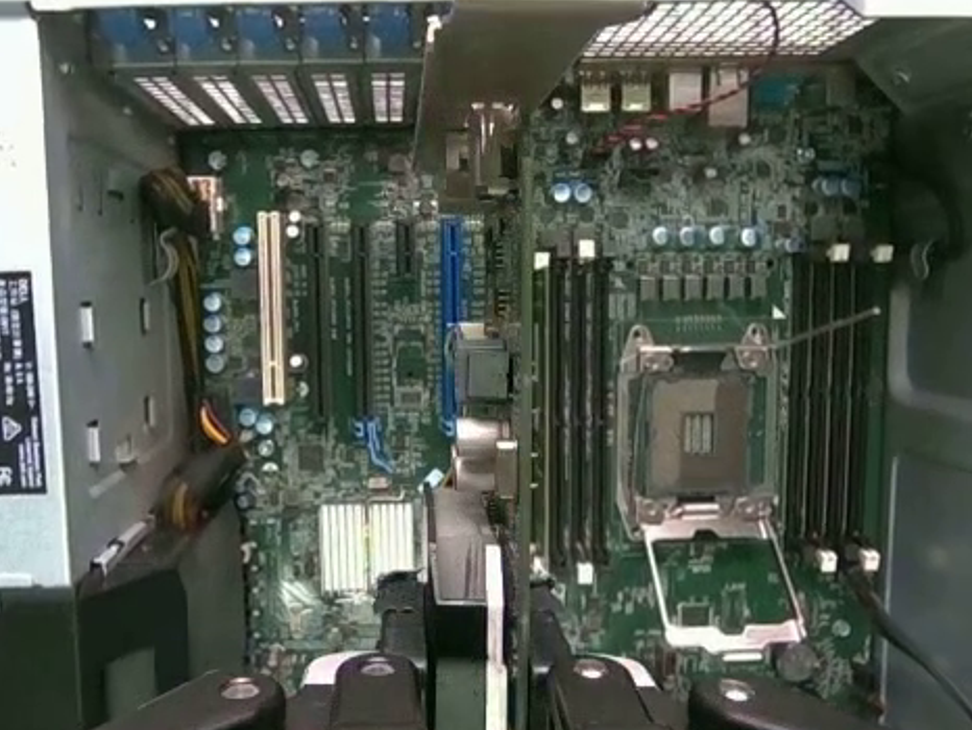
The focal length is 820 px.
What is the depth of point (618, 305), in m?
0.38
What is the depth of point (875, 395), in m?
0.39
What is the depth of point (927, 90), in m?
0.31
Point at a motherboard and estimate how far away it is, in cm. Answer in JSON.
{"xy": [693, 334], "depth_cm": 38.4}
